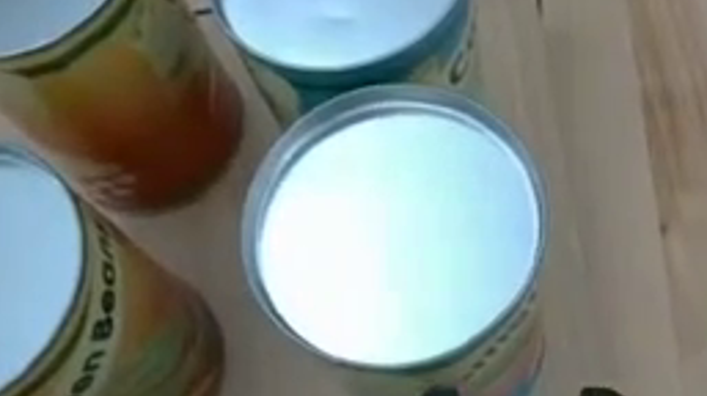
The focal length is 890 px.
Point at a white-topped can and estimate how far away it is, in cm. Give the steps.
Location: (397, 202)
Edge pixels: (242, 255), (539, 261)
Size in the image = sqrt((539 - 242)^2 + (261 - 255)^2) = 297 px
Real size: about 6.6 cm
Depth = focal length * real size / size in the image = 890 * 6.6 / 297 = 19.8 cm
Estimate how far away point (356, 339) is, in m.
0.190
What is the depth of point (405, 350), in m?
0.188
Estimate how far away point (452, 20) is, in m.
0.220
